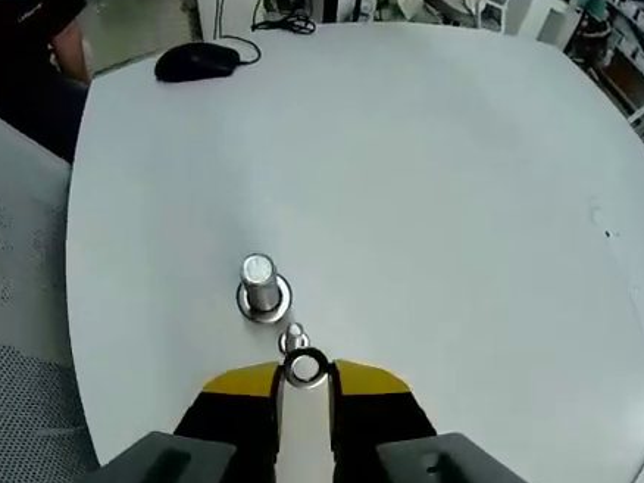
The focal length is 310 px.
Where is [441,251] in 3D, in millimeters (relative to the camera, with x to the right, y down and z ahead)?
(103, 9, 253)

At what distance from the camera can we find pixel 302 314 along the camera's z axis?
8.58 inches

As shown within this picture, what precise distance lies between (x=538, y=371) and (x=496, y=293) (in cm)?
8.7

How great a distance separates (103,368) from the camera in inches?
6.96

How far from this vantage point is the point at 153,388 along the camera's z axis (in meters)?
0.179

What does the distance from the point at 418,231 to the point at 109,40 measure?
2.999 metres

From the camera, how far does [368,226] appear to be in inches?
10.09

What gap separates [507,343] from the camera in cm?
22.0

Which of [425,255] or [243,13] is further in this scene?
[243,13]

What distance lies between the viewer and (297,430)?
0.592 ft

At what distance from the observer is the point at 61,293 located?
212 millimetres

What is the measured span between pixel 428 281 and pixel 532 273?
0.123 meters

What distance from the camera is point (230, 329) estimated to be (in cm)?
20.7

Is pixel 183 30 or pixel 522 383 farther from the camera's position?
pixel 183 30

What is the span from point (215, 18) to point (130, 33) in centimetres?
108.8

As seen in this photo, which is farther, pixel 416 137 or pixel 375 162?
pixel 416 137

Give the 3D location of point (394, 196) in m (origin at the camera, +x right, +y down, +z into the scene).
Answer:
(0.066, -0.040, 0.273)

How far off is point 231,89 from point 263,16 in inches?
75.16

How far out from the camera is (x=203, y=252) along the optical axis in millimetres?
230

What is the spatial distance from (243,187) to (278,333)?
12.8 cm

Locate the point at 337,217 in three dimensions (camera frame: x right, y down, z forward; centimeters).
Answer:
(1.3, -2.0, 25.7)

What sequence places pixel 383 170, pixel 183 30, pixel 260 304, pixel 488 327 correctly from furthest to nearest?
pixel 183 30 → pixel 383 170 → pixel 488 327 → pixel 260 304

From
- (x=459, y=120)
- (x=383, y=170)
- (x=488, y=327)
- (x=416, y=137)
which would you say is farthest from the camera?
(x=459, y=120)
